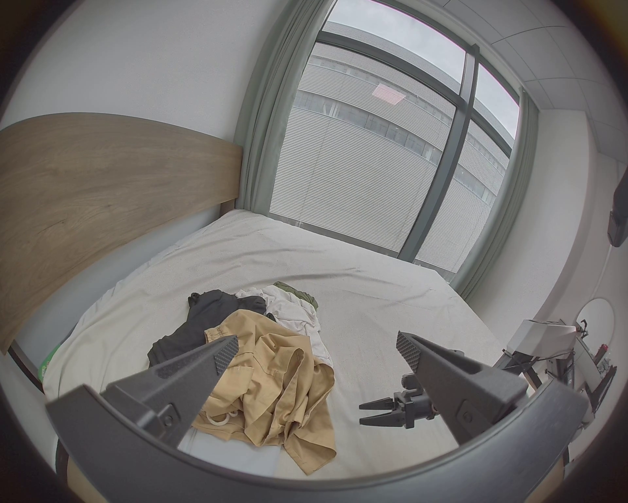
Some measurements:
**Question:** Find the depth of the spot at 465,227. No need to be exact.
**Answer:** 1.34 m

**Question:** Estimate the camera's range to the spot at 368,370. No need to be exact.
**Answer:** 0.42 m

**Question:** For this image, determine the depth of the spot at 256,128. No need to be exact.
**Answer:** 0.98 m

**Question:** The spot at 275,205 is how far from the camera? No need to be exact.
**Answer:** 1.37 m

